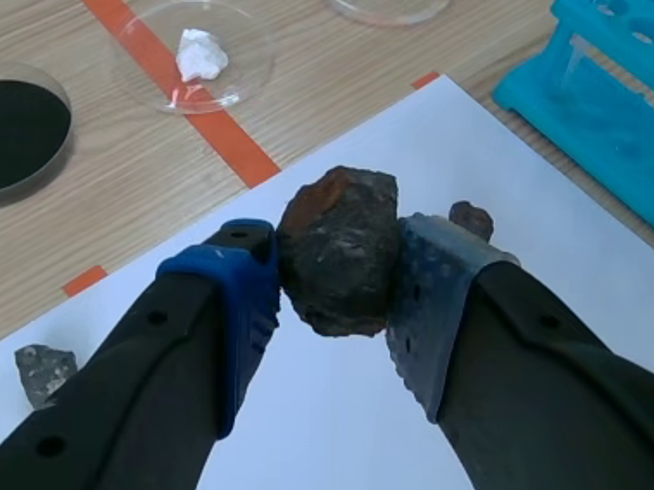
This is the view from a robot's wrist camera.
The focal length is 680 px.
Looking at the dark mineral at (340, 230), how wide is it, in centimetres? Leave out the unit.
2.3
